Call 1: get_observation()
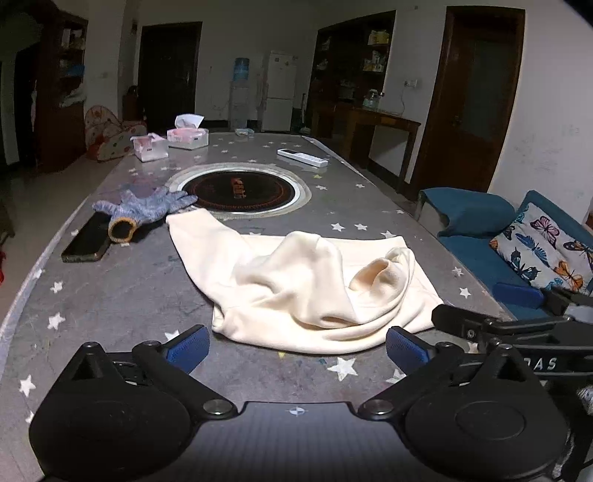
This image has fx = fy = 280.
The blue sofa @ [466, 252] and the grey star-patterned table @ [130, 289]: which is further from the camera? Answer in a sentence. Comparing how far the blue sofa @ [466, 252] and the grey star-patterned table @ [130, 289] are from the camera, the farther is the blue sofa.
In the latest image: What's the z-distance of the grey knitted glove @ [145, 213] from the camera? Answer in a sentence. The depth at the grey knitted glove @ [145, 213] is 369 millimeters.
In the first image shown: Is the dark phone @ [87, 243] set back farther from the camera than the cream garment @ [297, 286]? yes
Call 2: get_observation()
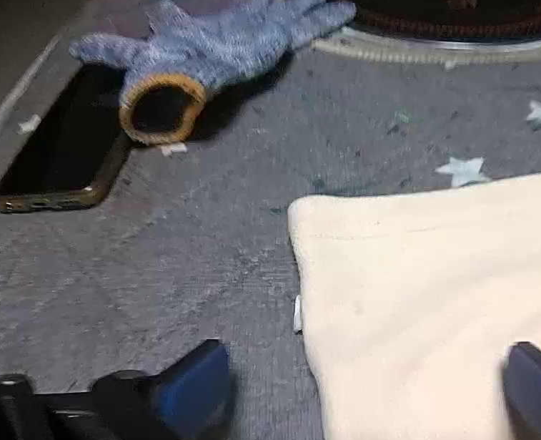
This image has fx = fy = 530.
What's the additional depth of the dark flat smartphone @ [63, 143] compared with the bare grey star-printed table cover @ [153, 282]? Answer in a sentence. The range offset of the dark flat smartphone @ [63, 143] beyond the bare grey star-printed table cover @ [153, 282] is 71 millimeters.
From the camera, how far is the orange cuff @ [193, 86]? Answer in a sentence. The depth of the orange cuff @ [193, 86] is 241 millimeters.
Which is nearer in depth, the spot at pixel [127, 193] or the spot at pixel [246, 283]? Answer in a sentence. Checking the spot at pixel [127, 193] against the spot at pixel [246, 283], the one with less depth is the spot at pixel [246, 283].
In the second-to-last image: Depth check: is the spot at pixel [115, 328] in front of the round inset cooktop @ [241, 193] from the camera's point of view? yes
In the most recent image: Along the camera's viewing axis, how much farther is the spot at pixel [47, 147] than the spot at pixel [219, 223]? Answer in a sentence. With the spot at pixel [219, 223] set to zero depth, the spot at pixel [47, 147] sits at 56 millimeters.
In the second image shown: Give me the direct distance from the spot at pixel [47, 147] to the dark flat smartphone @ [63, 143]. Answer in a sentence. A straight line from the spot at pixel [47, 147] to the dark flat smartphone @ [63, 143] would be 12 millimeters long.
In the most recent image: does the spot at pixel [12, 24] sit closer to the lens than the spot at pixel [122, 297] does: no
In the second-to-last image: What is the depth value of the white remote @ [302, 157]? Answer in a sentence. The depth at the white remote @ [302, 157] is 748 millimeters.
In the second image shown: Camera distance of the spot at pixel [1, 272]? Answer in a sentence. Seen from the camera, the spot at pixel [1, 272] lies at a depth of 239 millimeters.
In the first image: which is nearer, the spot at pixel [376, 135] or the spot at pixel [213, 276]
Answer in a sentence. Measured from the camera, the closer of the spot at pixel [376, 135] and the spot at pixel [213, 276] is the spot at pixel [213, 276].
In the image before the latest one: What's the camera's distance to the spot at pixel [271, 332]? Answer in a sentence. The depth at the spot at pixel [271, 332] is 249 millimeters.
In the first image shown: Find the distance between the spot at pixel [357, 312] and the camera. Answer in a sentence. The spot at pixel [357, 312] is at a depth of 254 millimeters.
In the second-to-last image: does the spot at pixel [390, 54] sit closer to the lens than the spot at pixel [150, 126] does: yes
